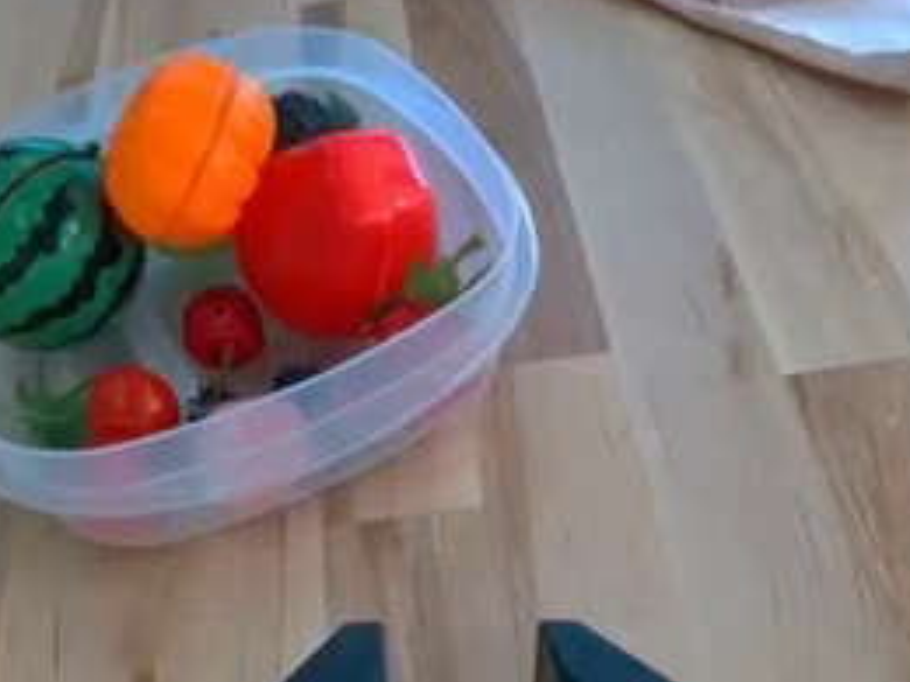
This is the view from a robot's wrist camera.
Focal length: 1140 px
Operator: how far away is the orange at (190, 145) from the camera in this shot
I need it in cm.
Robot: 29.2cm
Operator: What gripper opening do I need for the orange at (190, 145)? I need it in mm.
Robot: 39mm
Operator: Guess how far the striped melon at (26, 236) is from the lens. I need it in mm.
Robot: 302mm
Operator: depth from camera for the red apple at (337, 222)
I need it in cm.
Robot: 29.4cm
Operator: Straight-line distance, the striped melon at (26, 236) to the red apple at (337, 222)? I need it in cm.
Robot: 8.4cm
